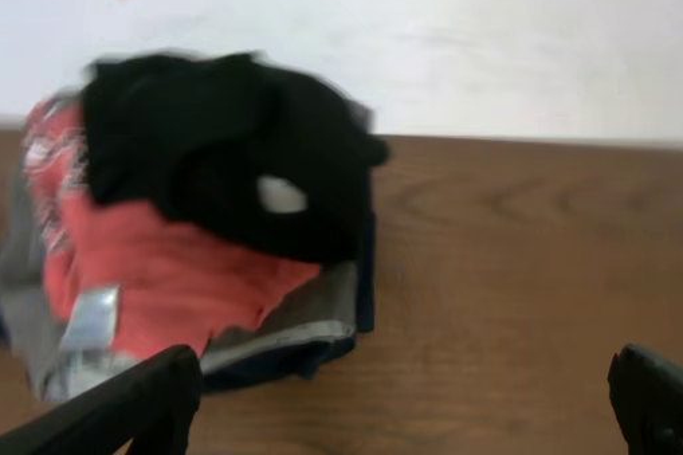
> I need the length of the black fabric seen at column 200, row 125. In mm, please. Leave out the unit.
190
